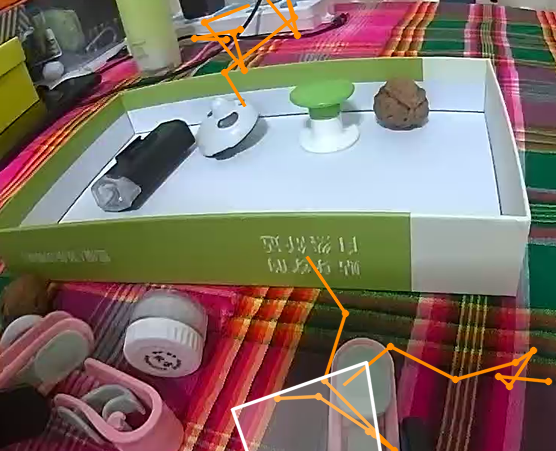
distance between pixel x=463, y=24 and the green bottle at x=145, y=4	30.3 cm.
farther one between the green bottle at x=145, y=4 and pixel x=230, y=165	The green bottle at x=145, y=4.
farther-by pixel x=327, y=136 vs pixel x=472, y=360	11.1 cm.
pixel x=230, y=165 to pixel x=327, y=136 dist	5.4 cm.
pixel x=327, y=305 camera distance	16.2 cm.
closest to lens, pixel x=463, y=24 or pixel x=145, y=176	Pixel x=145, y=176.
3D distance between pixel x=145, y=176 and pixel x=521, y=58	29.0 cm.
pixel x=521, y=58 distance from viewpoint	32.0 cm.
